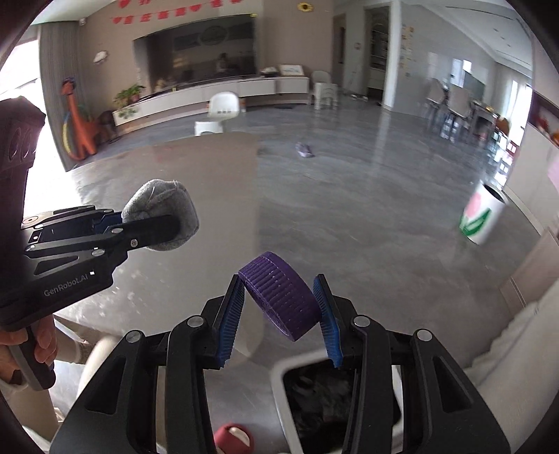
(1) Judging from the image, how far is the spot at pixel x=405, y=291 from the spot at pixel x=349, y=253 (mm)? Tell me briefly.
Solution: The spot at pixel x=405, y=291 and the spot at pixel x=349, y=253 are 284 millimetres apart.
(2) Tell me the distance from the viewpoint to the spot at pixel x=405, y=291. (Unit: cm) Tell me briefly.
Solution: From where the picture was taken, the spot at pixel x=405, y=291 is about 69.6 centimetres away.
